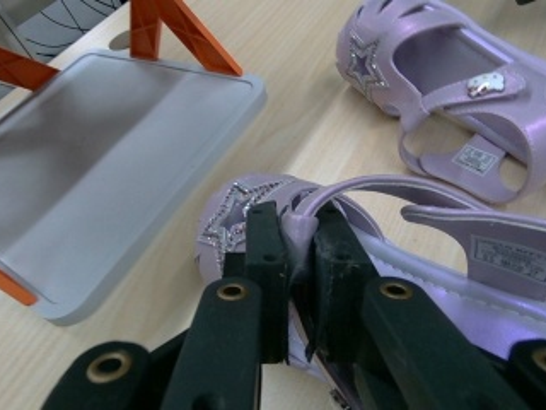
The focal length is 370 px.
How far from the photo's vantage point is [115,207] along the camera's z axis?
0.258 m

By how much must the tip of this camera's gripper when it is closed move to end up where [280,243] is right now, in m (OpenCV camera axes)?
(-0.004, 0.002, -0.026)

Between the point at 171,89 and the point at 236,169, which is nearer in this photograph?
the point at 236,169

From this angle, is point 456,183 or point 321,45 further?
point 321,45

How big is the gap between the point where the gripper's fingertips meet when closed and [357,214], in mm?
48

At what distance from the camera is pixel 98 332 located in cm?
20.9

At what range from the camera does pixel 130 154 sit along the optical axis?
0.958ft

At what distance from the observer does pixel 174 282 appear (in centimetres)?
22.0

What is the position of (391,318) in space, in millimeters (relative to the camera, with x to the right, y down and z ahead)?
(20, 19, 62)

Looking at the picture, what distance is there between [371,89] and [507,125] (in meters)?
0.083

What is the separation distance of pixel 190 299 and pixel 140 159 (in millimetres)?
129

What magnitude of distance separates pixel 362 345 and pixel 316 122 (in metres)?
0.229

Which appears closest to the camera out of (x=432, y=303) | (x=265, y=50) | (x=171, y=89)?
(x=432, y=303)

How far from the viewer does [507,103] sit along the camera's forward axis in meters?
0.181

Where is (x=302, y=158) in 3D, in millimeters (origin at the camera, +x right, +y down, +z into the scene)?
(21, -33, 265)

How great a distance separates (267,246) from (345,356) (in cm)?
2.9

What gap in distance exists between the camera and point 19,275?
0.233m

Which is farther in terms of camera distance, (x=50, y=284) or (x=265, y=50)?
(x=265, y=50)

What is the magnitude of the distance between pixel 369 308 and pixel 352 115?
0.234 m

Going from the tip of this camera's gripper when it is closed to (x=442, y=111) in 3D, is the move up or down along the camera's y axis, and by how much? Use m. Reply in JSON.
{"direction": "up", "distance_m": 0.057}

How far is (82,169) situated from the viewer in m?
0.290

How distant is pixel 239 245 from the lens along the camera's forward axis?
0.136m

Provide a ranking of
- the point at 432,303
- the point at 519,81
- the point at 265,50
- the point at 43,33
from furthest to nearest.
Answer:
1. the point at 43,33
2. the point at 265,50
3. the point at 519,81
4. the point at 432,303

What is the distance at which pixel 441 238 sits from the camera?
8.21 inches

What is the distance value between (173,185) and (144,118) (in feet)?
0.306

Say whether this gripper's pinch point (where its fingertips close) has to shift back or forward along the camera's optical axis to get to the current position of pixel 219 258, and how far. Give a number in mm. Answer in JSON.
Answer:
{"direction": "forward", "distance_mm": 31}

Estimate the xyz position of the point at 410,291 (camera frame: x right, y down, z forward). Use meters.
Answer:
(0.026, 0.016, 0.070)
